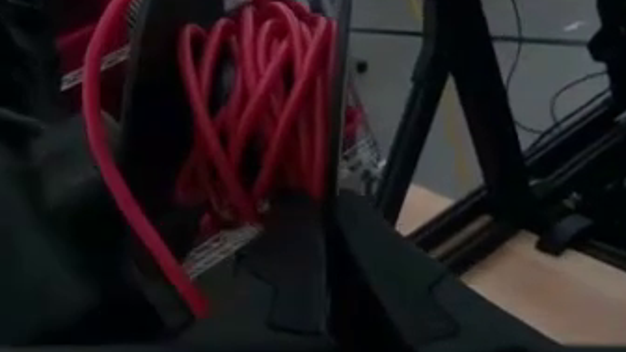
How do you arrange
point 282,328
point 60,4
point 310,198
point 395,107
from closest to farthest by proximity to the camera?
point 282,328, point 310,198, point 60,4, point 395,107

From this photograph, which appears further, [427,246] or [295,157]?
[427,246]

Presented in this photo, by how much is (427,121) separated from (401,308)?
482mm

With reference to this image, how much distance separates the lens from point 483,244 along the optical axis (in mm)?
605

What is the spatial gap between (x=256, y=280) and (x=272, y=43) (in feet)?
0.193

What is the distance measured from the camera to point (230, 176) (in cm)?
11.5

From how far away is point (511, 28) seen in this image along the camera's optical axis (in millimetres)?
3343

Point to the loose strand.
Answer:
(170,267)

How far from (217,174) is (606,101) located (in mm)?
720

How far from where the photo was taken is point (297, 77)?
112 millimetres

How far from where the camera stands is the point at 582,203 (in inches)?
25.40

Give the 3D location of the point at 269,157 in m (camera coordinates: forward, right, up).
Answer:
(0.112, -0.008, 0.004)

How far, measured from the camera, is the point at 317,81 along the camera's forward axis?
0.112m

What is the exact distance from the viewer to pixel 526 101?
8.697 ft

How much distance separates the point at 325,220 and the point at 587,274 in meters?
0.509

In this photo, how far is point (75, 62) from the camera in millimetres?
1571

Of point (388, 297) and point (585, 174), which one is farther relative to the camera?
point (585, 174)

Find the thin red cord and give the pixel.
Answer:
(250, 97)

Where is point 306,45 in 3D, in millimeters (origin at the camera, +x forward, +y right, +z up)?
(114, -1, 25)
